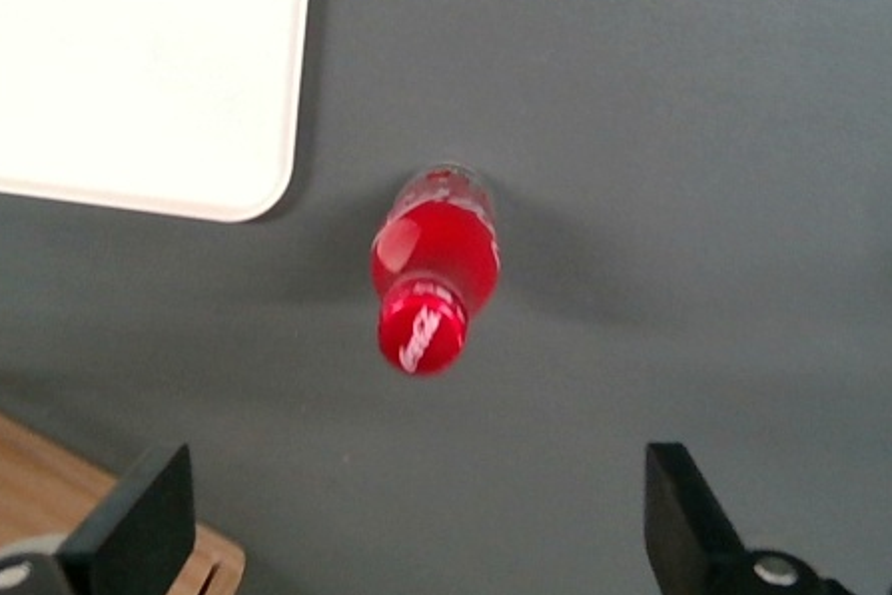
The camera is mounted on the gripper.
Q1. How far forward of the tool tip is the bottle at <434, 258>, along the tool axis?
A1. 11.8 cm

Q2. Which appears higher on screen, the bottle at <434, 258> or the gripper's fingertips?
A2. the bottle at <434, 258>

